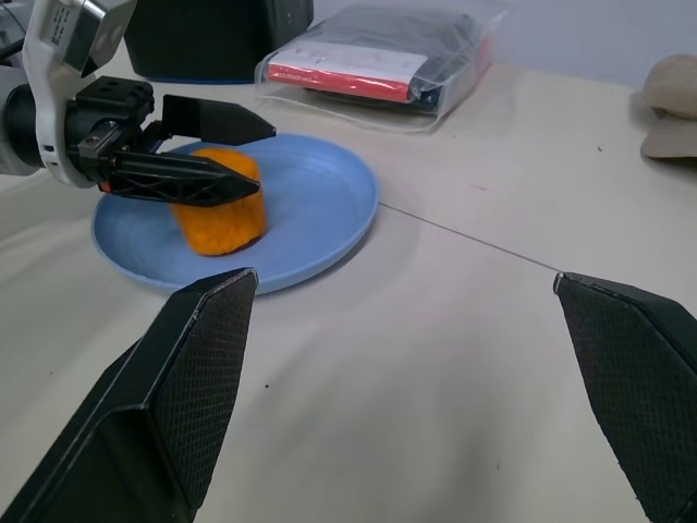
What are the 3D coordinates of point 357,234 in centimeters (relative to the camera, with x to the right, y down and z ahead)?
(0.9, -1.6, 26.9)

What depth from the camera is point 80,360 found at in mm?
228

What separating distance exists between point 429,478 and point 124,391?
153 millimetres

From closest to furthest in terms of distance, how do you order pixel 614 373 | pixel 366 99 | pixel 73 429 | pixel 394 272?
1. pixel 73 429
2. pixel 614 373
3. pixel 394 272
4. pixel 366 99

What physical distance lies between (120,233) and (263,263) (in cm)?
10.9

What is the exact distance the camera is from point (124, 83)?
0.848 feet

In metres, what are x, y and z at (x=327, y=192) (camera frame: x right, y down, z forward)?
(-0.012, -0.053, 0.331)

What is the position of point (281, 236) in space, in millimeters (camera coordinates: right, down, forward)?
(-42, -17, 295)

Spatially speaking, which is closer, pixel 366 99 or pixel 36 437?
pixel 36 437

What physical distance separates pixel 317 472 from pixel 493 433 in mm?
80

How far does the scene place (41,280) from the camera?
275 millimetres

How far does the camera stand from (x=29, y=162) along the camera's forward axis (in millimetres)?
248

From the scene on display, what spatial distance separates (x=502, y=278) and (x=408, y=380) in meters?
0.10

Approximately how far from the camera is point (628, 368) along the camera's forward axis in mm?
75

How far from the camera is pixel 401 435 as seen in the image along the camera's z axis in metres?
0.19

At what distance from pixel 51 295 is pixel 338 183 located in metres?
0.21

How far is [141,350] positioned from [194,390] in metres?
0.01

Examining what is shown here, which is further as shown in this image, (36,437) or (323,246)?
(323,246)

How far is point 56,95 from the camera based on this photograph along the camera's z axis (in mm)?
220

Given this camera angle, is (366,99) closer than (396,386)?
No

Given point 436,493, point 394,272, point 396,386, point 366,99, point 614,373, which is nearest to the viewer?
point 614,373

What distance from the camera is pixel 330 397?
0.681ft

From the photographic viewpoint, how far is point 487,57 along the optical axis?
0.54m
